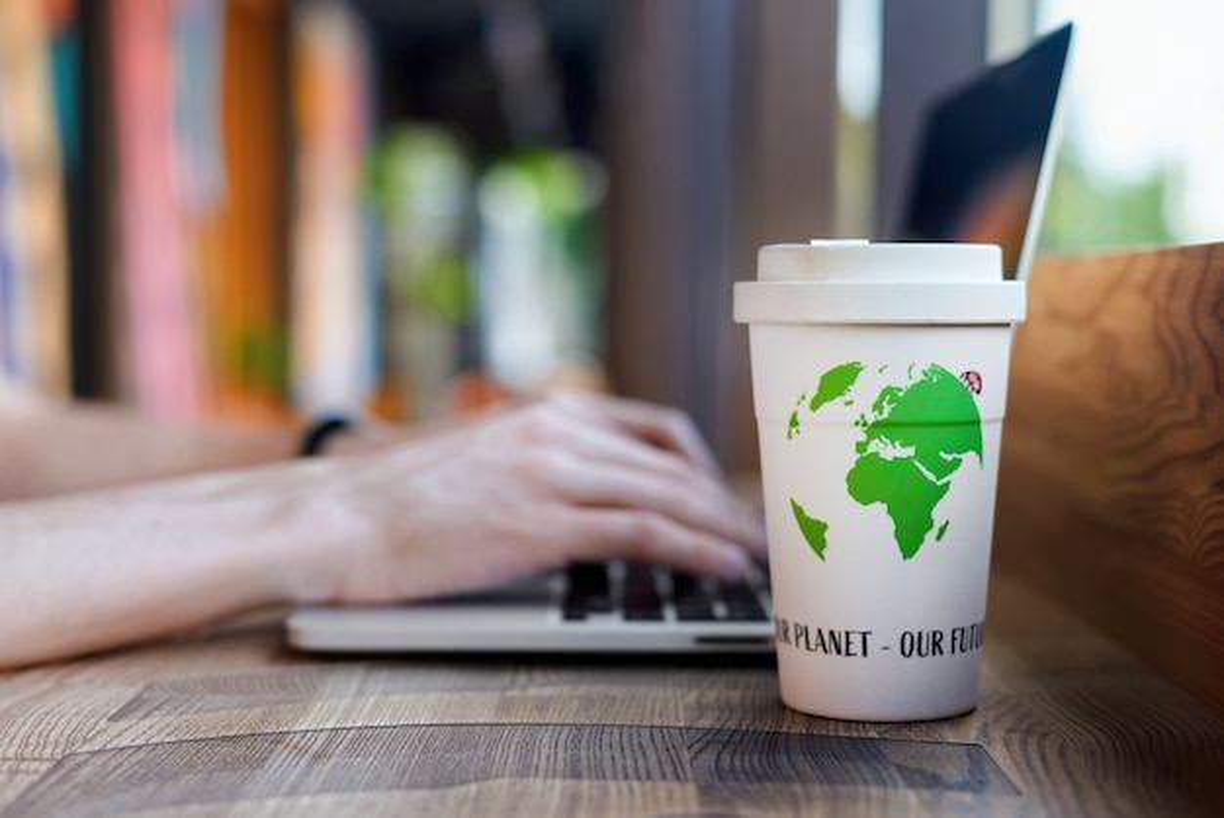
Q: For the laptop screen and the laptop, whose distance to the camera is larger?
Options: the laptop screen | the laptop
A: the laptop screen
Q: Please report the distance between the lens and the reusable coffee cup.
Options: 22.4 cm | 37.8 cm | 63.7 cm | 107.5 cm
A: 63.7 cm
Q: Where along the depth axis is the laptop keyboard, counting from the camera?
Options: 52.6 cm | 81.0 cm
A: 81.0 cm
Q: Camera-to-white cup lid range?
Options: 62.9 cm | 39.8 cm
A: 62.9 cm
